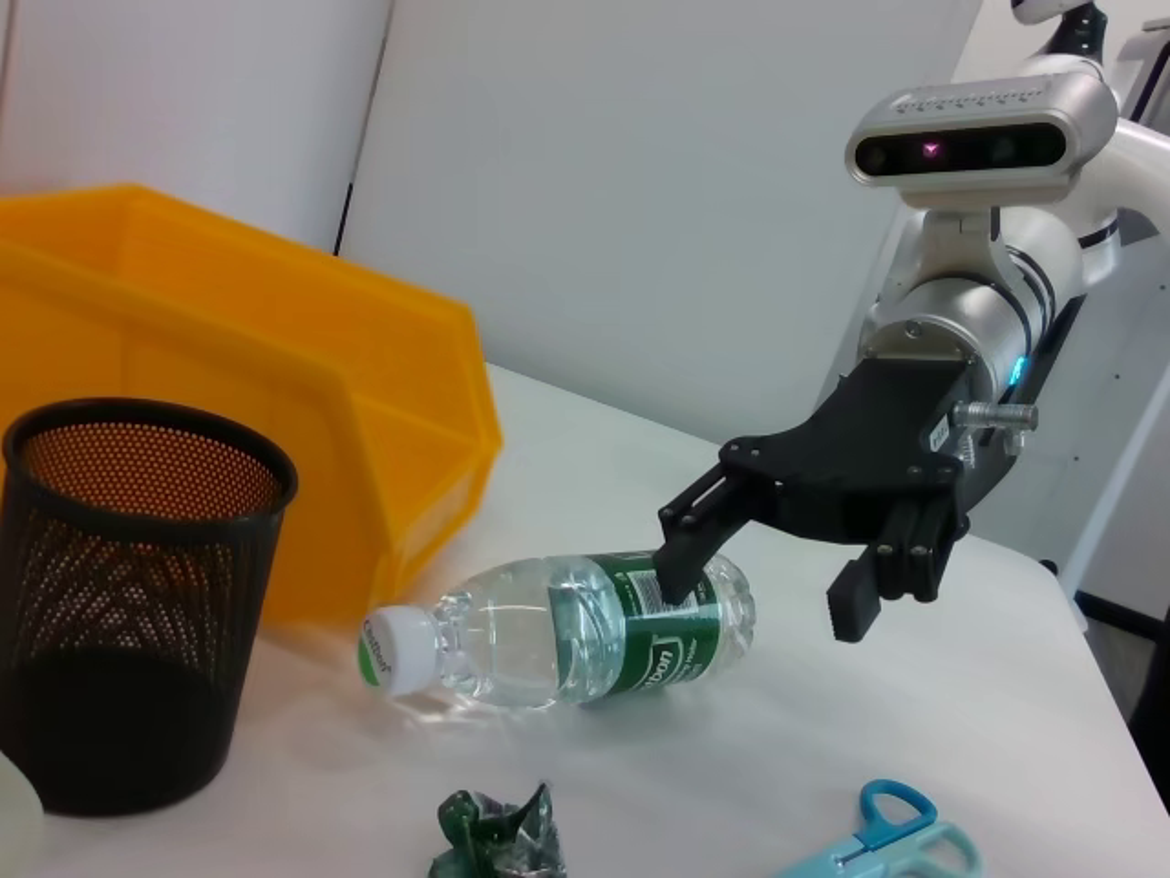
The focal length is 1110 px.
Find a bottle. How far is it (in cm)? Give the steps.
Location: (569, 631)
Endpoints: (549, 556), (564, 704)
Apparent size = √((564 - 549)² + (704 - 556)²) = 149 px
Real size ≈ 5.8 cm
Depth = focal length × real size / apparent size = 1110 × 5.8 / 149 = 43.2 cm
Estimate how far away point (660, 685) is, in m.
0.47
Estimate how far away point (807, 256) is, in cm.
81.1
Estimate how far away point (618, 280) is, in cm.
84.7
